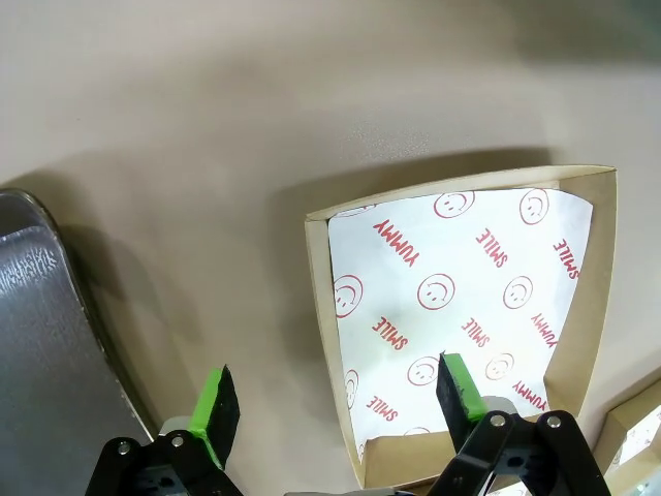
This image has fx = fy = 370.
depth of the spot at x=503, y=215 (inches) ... 6.1
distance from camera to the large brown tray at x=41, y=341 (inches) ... 6.0
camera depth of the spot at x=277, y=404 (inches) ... 6.9
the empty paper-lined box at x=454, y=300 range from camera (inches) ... 6.5
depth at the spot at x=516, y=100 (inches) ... 5.5
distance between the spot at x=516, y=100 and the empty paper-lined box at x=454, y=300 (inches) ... 3.7
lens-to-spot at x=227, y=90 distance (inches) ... 5.1
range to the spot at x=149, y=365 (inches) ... 6.4
